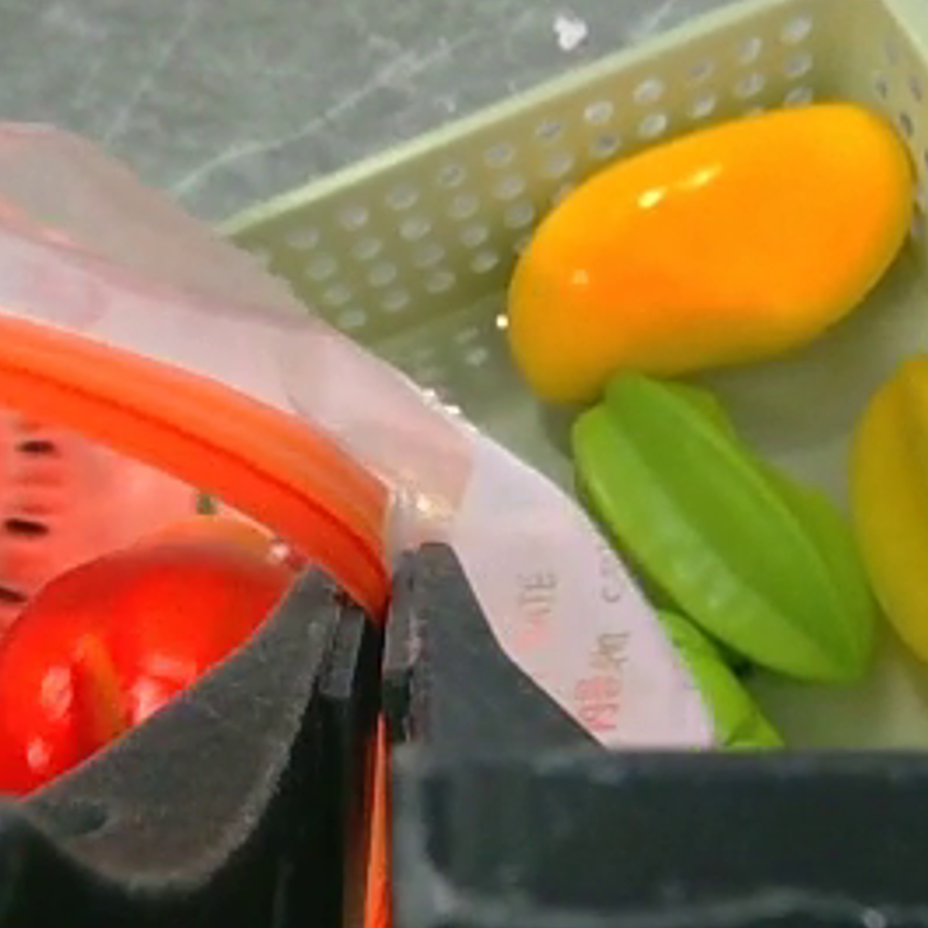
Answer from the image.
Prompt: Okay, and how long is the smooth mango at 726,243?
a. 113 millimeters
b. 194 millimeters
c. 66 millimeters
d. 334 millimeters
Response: a

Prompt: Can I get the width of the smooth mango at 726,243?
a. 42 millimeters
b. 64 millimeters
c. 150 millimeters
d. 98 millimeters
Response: b

